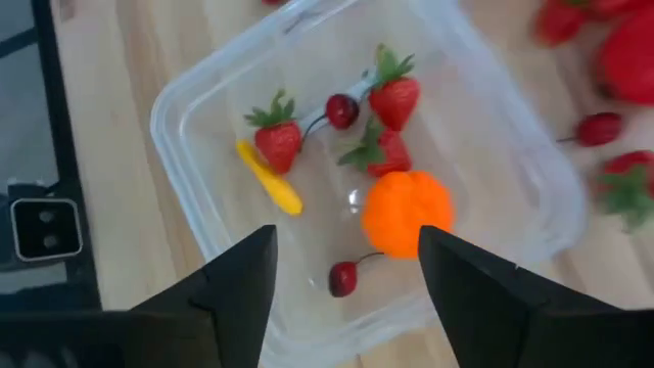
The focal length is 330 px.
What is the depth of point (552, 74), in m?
0.211
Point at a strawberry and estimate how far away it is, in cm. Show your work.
Position in the image: (393, 96)
Endpoints: (388, 127), (400, 62)
Apparent span = sqrt((400 - 388)^2 + (127 - 62)^2) = 66 px
True span ≈ 3.9 cm
Distance from the camera = focal length * true span / apparent span = 330 * 3.9 / 66 = 19.5 cm
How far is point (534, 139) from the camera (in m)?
0.210
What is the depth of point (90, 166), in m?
0.273
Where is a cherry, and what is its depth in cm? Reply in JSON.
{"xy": [343, 270], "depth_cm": 20.4}
